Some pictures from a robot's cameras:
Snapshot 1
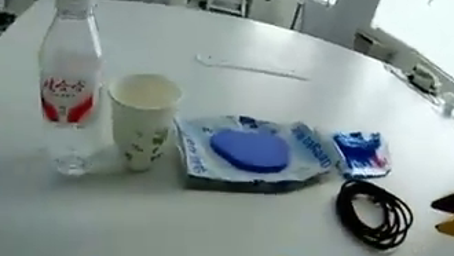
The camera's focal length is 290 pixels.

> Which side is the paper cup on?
left
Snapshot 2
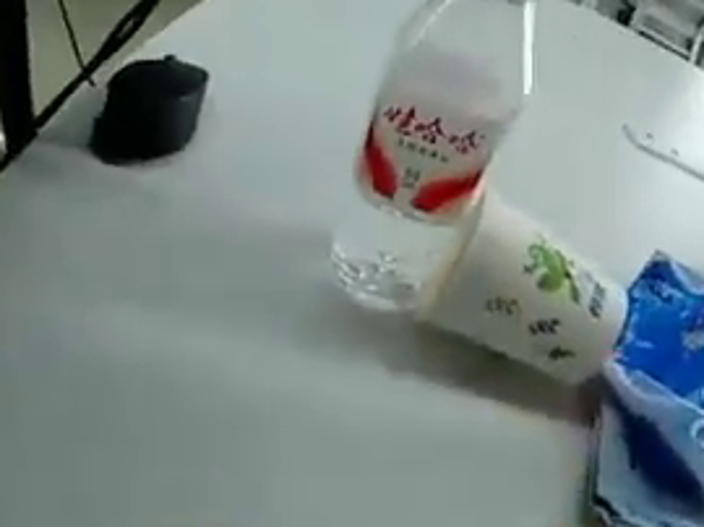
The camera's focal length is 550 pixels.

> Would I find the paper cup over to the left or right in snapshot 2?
right
